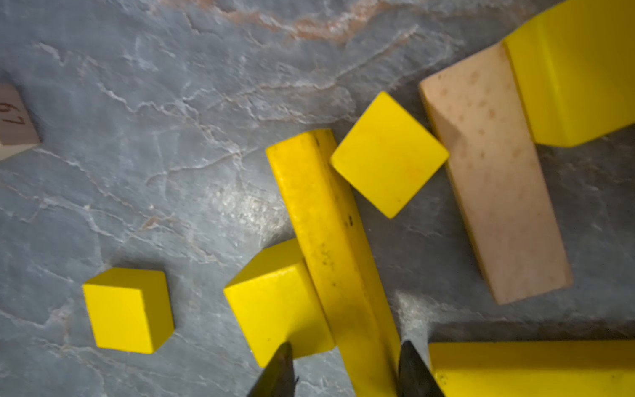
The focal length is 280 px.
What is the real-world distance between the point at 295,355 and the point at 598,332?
115 millimetres

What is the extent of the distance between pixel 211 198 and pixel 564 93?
0.123 m

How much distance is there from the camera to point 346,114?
10.3 centimetres

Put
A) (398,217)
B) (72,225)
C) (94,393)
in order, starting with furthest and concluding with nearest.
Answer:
(94,393) → (72,225) → (398,217)

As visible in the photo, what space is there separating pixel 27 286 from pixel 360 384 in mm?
180

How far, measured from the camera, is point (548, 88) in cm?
6.5

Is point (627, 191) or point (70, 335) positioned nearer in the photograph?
point (627, 191)

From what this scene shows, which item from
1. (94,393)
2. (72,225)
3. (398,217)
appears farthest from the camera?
(94,393)

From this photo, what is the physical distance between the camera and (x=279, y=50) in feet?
0.340

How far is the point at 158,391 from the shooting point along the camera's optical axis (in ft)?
0.521

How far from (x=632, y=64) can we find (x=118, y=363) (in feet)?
0.763

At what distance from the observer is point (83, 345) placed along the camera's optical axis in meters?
0.163

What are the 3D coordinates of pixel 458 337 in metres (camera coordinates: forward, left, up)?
(0.111, -0.059, -0.053)

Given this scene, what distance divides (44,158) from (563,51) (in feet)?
0.648

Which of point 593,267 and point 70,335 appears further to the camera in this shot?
point 70,335

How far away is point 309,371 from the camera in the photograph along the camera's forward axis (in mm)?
133

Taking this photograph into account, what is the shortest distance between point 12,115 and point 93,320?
8.8cm

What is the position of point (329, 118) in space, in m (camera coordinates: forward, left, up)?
(0.105, -0.005, 0.028)

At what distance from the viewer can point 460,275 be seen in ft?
0.345

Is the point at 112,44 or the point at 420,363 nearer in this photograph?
the point at 420,363

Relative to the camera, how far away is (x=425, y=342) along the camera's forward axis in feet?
0.377

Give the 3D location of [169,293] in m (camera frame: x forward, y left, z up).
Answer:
(0.141, 0.069, -0.042)

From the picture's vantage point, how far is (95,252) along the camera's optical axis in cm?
14.6
